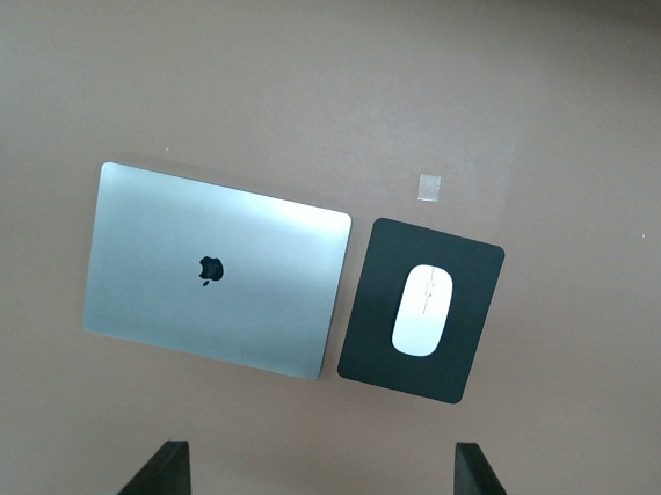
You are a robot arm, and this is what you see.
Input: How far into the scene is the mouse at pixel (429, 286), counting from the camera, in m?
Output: 0.547m.
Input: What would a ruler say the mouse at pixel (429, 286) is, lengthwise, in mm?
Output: 114mm.
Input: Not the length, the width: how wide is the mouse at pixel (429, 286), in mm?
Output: 57mm.
